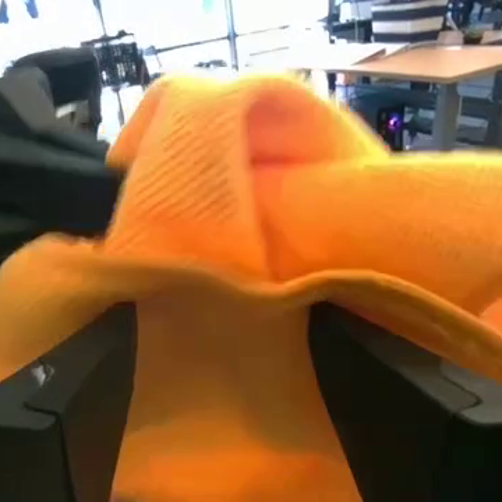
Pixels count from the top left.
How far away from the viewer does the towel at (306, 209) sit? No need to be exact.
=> 10 centimetres
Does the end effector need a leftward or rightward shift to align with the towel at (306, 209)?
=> Right
